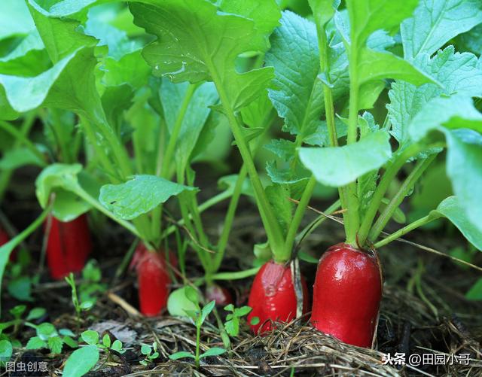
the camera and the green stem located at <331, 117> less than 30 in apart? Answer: Yes.
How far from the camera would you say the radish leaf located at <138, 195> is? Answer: ~14.5 in.
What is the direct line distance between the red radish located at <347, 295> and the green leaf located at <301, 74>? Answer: ~4.0 in.
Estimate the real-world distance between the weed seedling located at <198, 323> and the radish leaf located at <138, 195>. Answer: ~2.5 in.
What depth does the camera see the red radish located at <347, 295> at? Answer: ~14.3 in.
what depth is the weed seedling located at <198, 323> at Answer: ~14.6 in.
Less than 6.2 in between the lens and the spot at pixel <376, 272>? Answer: No.
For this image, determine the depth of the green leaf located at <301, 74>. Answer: ~15.2 in.
